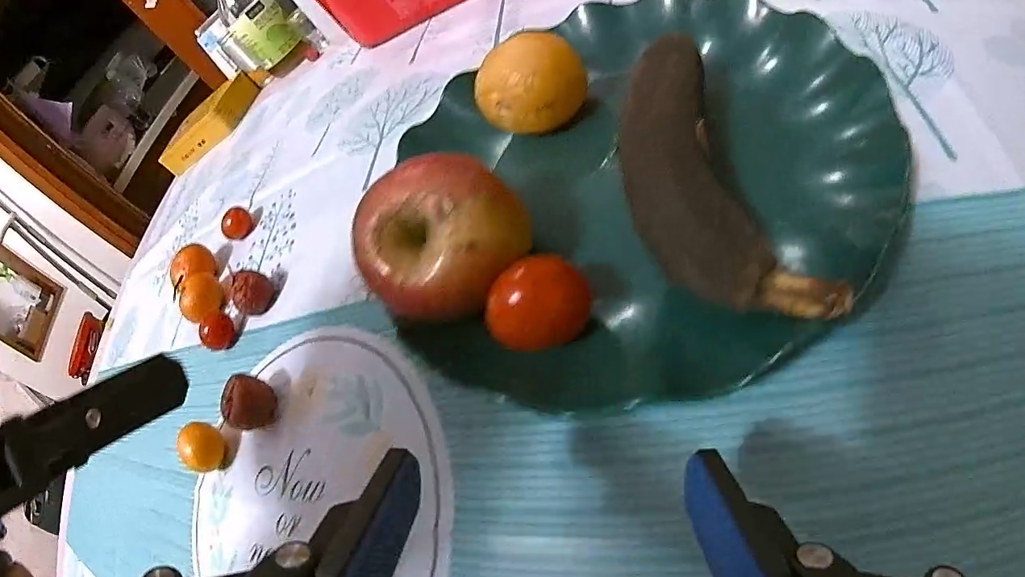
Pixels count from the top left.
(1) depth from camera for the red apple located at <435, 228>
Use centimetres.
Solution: Maybe 16.1 centimetres.
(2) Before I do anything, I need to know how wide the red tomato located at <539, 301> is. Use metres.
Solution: 0.035 metres, roughly.
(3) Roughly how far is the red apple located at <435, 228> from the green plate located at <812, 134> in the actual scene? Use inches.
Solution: Just about 6.0 inches.
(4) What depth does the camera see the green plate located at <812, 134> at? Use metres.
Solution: The green plate located at <812, 134> sits about 0.171 metres away.
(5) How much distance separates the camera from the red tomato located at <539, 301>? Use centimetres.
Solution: About 15.9 centimetres from the camera.
